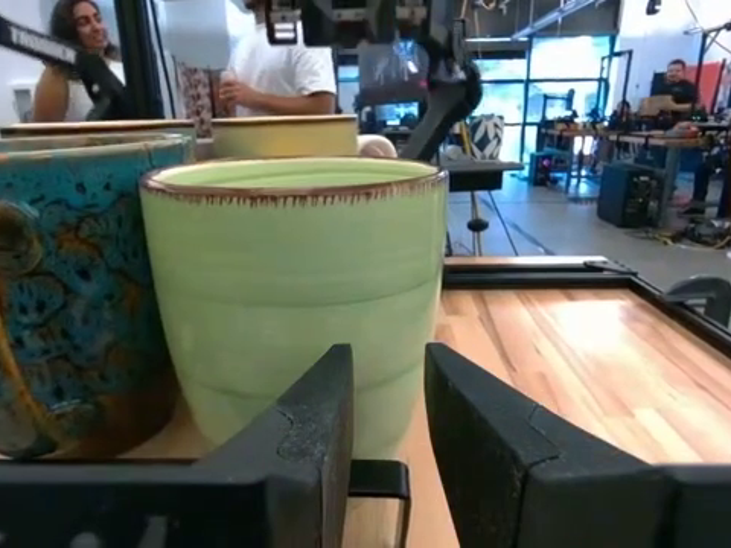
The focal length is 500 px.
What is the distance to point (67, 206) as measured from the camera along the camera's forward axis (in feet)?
0.421

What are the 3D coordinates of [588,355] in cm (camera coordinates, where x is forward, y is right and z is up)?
(57.2, 25.5, -9.3)

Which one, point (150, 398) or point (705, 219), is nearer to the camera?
point (150, 398)

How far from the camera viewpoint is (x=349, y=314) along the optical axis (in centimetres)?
11.8

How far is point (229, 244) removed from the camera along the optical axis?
10.9cm

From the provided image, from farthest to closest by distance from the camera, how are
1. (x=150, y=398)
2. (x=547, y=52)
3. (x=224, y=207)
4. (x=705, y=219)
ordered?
(x=547, y=52)
(x=705, y=219)
(x=150, y=398)
(x=224, y=207)

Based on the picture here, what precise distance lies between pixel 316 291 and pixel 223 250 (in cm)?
2.3

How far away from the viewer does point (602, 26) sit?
575.8 cm

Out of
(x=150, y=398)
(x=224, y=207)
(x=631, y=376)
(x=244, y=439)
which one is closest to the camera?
(x=244, y=439)

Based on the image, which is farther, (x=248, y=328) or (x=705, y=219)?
(x=705, y=219)

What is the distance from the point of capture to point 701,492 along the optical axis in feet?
0.114

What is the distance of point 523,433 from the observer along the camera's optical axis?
66 millimetres

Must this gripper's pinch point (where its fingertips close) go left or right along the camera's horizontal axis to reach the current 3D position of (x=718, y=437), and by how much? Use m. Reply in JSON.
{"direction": "right", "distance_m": 0.295}

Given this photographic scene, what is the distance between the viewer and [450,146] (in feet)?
4.470

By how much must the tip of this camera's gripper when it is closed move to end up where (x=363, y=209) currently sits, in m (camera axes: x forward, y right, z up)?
(0.001, -0.007, 0.033)

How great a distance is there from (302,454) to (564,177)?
6.786 meters

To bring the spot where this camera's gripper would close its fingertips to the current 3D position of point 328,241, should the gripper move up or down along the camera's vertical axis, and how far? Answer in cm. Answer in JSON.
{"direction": "up", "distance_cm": 2.6}

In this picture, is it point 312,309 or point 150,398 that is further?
point 150,398

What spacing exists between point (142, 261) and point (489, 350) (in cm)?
49.5

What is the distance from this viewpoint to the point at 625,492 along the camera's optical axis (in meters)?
0.041

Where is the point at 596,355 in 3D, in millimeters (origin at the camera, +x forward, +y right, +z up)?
(572, 264, -93)

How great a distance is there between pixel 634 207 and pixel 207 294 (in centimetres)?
559.5

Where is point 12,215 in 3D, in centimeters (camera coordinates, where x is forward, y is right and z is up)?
(11.5, -8.6, 1.4)

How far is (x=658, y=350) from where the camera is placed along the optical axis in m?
0.579

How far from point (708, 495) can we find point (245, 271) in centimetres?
9.3

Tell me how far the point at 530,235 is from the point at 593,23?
296.1 centimetres

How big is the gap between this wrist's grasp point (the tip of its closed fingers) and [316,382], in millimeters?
29
